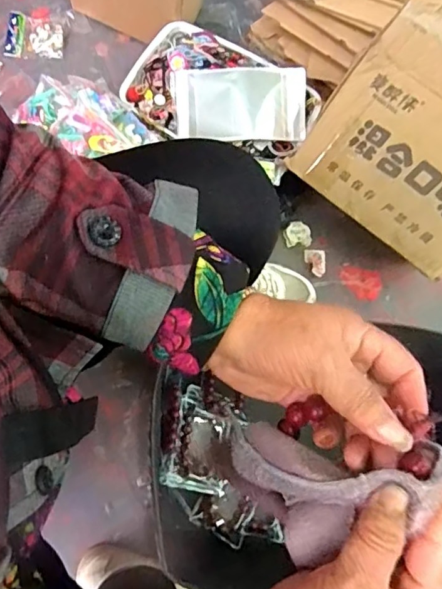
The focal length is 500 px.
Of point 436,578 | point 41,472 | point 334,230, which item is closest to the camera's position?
point 436,578

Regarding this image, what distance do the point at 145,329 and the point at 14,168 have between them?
12.1 cm

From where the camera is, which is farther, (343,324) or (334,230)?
(334,230)

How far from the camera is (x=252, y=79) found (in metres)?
0.751

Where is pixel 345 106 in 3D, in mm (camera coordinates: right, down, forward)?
(168, -267, 704)

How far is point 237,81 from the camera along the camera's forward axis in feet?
2.429

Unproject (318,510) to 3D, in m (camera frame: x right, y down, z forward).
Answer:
(0.052, 0.122, 0.303)

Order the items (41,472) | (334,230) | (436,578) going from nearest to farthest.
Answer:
1. (436,578)
2. (41,472)
3. (334,230)

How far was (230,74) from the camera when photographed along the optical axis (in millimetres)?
743

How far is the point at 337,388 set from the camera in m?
0.275

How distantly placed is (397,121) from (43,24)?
647 mm

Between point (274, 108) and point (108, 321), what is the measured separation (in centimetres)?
58.6

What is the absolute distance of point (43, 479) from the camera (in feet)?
1.022

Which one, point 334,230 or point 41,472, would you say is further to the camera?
point 334,230

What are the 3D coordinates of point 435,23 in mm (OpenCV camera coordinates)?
(266, -348, 649)

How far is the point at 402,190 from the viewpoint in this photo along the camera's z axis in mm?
724

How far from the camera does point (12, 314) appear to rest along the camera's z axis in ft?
1.158

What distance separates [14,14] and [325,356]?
35.71 inches

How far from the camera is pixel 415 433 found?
28.2 centimetres

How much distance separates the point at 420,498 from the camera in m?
0.270

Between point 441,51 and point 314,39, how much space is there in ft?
0.868

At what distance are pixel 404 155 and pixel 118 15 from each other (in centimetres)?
55.6
